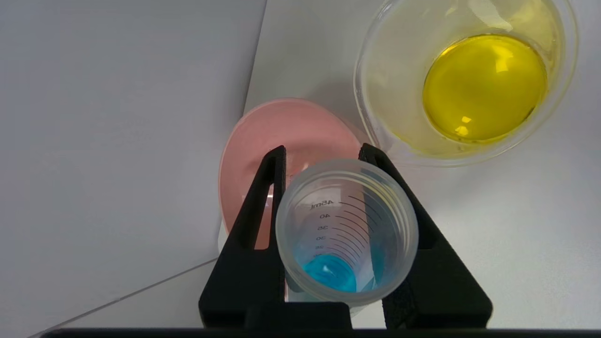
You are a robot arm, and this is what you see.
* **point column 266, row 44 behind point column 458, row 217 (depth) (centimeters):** 8.8
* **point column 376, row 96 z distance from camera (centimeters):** 25.5
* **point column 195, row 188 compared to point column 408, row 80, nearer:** point column 408, row 80
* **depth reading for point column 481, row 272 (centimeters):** 22.5
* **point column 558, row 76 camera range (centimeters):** 18.8
